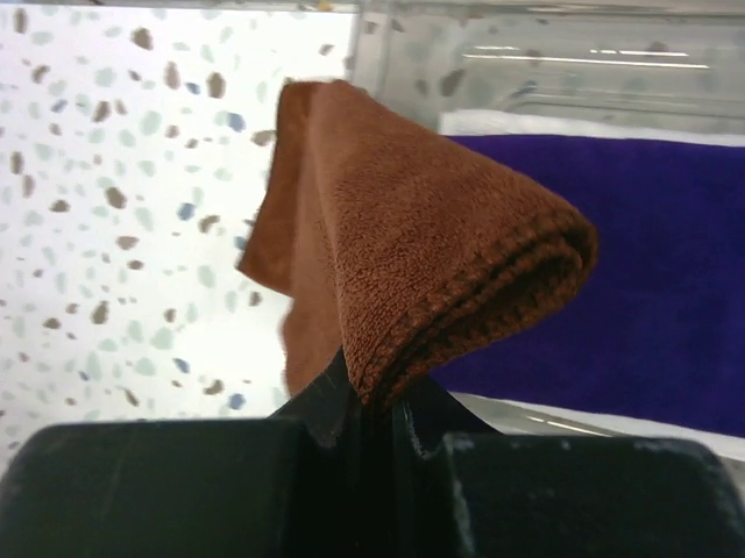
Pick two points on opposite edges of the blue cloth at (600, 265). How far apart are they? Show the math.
Real size ~ 15.4 cm
Edge pixels: (588, 411), (611, 140)
Apparent size = sqrt((611 - 588)**2 + (411 - 140)**2) = 272 px
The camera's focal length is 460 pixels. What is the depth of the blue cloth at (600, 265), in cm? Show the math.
Distance = focal length * real size / apparent size = 460 * 15.4 / 272 = 26.0 cm
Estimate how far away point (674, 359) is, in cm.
24.7
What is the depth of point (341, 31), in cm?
31.3
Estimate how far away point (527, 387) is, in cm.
27.3
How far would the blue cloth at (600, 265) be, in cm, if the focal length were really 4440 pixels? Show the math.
Distance = focal length * real size / apparent size = 4440 * 15.4 / 272 = 251.4 cm
